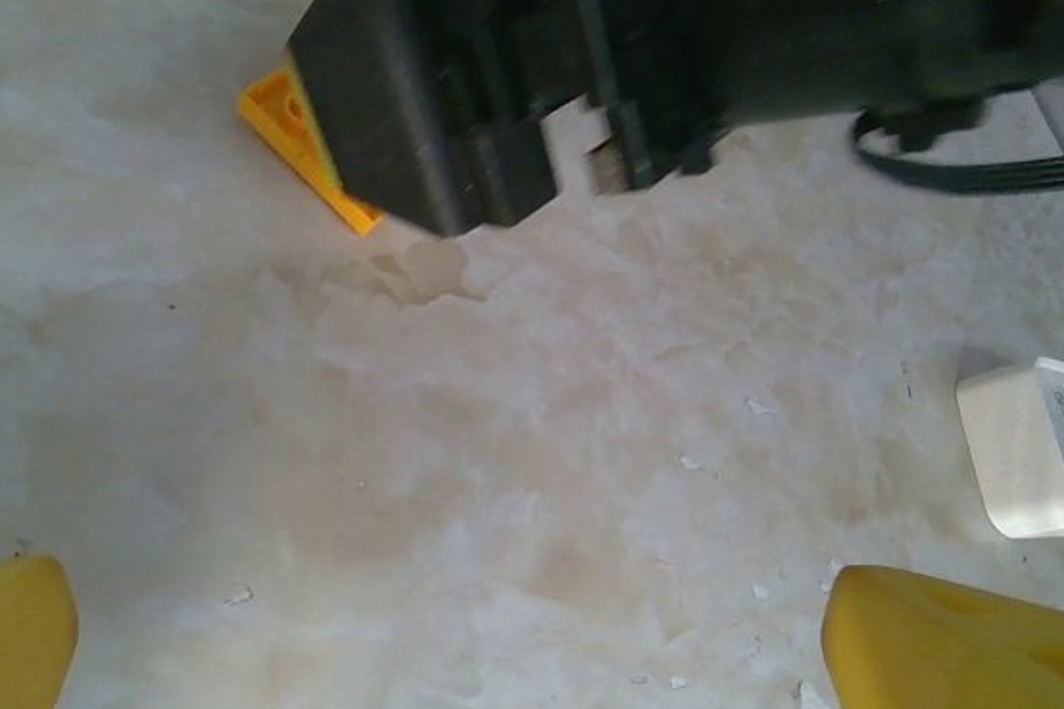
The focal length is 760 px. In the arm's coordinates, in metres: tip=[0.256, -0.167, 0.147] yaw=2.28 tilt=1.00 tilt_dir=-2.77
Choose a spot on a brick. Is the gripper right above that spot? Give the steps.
Brick: pixel (292, 135)
Spot straight below the gripper: (214, 652)
Error right in the image: about 0.000 m
Error up in the image: about 0.163 m
Image right, in the arm's axes = (cos(yaw), sin(yaw)) = (cos(2.28), sin(2.28)) = (-0.651, 0.759)
Image up, in the arm's axes = (-sin(yaw), cos(yaw)) = (-0.759, -0.651)
Move = error right * image right + error up * image up = 0.000 * (-0.651, 0.759) + 0.163 * (-0.759, -0.651) = (-0.124, -0.106) m
Goal = tip + move = (0.256, -0.167) + (-0.124, -0.106) = (0.132, -0.273) m
Distance to move = sqrt((-0.124)^2 + (-0.106)^2) = 0.163 m
Lined up (within 0.02 m)? 0.163 >= 0.02, so no
